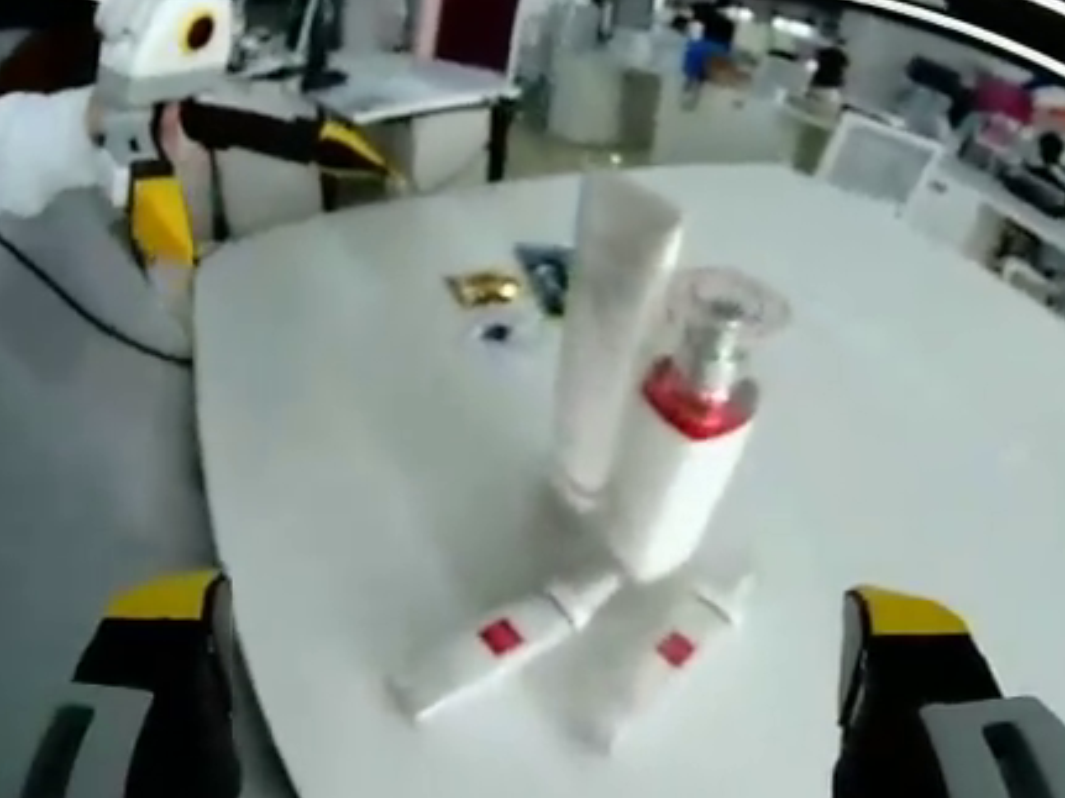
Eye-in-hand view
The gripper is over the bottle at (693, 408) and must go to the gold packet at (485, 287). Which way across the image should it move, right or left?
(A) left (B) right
(A) left
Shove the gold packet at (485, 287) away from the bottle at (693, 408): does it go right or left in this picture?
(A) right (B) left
(B) left
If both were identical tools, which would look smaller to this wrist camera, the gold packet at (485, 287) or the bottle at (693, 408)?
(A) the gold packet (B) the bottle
(A) the gold packet
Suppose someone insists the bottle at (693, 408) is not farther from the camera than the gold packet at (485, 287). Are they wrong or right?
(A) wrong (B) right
(B) right
